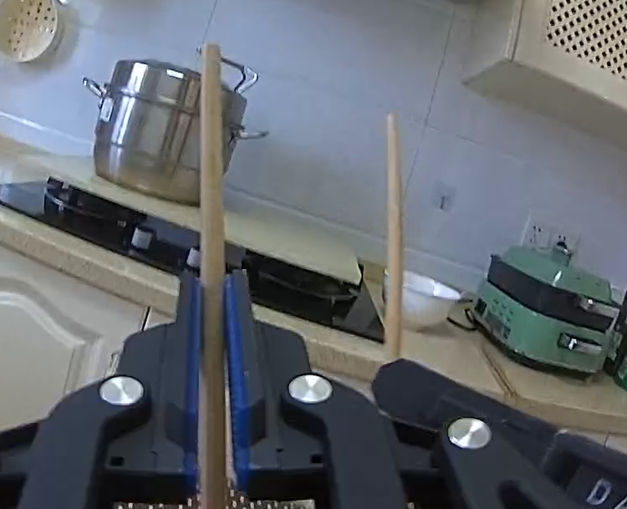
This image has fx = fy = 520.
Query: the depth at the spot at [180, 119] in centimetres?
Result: 92.5 centimetres
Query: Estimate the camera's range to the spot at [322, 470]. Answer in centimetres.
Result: 7.1 centimetres
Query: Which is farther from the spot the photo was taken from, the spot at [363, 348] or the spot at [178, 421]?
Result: The spot at [363, 348]
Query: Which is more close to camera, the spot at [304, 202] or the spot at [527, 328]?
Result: The spot at [527, 328]
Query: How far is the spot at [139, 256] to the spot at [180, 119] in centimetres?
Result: 28.2 centimetres
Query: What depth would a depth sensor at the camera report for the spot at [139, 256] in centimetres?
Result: 83.1 centimetres
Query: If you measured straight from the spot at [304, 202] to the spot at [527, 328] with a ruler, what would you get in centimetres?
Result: 66.0 centimetres
